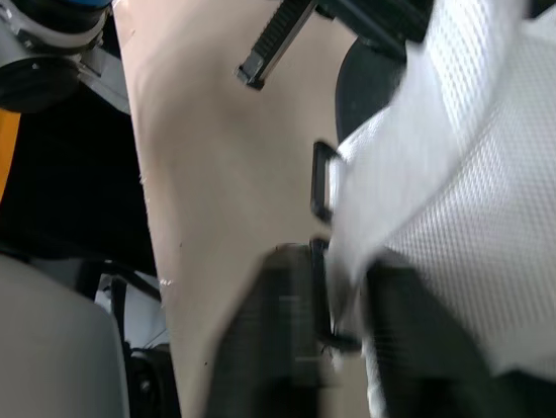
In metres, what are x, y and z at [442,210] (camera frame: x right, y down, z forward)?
(0.036, 0.000, 0.085)

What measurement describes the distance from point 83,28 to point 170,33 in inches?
3.93

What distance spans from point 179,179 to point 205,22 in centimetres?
12.5

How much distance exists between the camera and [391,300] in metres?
0.07

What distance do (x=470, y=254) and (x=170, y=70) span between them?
29.3 centimetres

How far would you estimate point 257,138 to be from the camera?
0.777 ft

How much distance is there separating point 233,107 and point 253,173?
0.176 feet

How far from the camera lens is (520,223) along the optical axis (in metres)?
0.08

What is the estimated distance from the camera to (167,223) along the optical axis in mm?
272

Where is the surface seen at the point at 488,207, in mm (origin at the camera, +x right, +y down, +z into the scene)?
(45, 0, 82)

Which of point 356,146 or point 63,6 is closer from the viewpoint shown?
point 356,146

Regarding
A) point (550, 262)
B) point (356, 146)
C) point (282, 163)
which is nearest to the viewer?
point (550, 262)

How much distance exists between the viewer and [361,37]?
12.7 cm

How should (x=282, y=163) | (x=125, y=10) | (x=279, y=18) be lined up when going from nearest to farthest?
1. (x=279, y=18)
2. (x=282, y=163)
3. (x=125, y=10)

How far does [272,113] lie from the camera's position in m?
0.23

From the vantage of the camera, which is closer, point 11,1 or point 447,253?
point 447,253

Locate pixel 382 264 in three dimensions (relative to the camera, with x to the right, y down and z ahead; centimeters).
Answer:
(2.0, 1.1, 7.4)

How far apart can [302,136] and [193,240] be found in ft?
0.32

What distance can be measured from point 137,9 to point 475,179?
0.40m

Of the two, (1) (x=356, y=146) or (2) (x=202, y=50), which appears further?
(2) (x=202, y=50)

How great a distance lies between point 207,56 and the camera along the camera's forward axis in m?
0.29

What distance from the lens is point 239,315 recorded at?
0.225ft

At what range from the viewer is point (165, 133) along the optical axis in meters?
0.30
